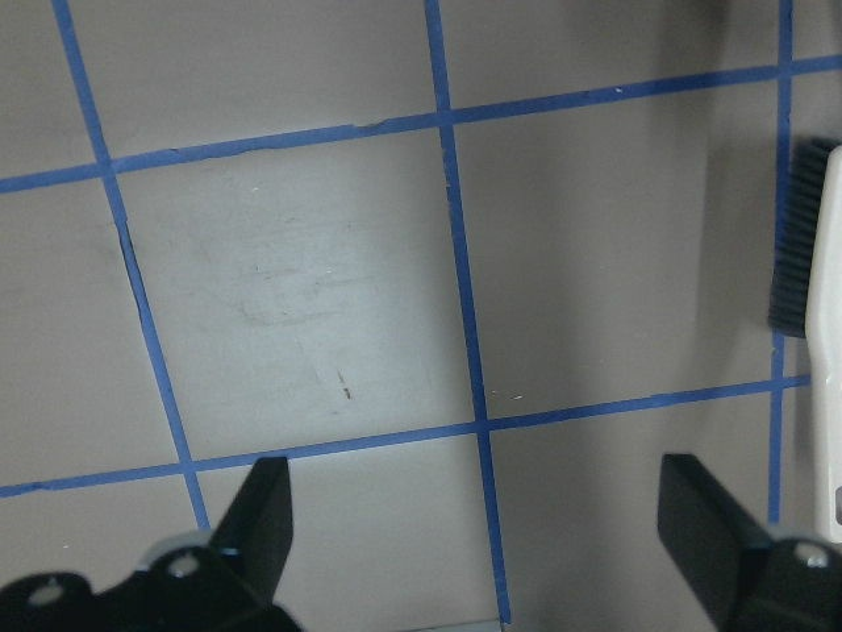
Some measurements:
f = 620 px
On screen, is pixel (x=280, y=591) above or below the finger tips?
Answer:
In the 2D image, pixel (x=280, y=591) is below the finger tips.
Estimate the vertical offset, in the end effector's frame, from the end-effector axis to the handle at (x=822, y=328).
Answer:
It's 2.6 cm down in the gripper's frame.
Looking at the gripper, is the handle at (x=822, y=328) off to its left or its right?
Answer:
My answer: right.
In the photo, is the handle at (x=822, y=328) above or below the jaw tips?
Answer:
In the photo, the handle at (x=822, y=328) is above the jaw tips.
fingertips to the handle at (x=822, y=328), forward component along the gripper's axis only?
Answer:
Close to 27.2 cm.
